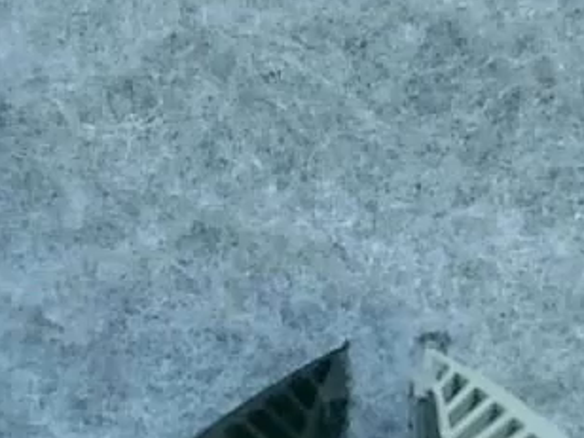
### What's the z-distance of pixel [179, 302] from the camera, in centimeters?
14.0

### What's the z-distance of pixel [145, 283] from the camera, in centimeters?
14.2

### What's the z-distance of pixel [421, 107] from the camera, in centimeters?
13.4

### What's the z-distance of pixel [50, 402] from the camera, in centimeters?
14.3

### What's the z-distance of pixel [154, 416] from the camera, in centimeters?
14.0

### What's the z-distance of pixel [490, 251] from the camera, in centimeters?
13.0

